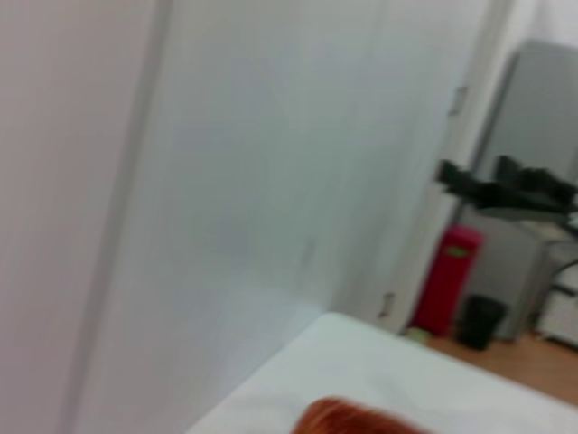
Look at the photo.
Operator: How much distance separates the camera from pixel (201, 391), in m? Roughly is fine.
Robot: The depth is 0.49 m.
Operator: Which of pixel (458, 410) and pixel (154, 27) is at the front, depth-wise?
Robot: Pixel (154, 27) is closer.
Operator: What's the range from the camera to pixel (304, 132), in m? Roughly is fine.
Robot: 0.51 m or so.
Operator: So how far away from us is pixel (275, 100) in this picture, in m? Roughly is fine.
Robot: 0.44 m.
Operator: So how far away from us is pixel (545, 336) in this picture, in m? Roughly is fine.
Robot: The depth is 2.37 m.
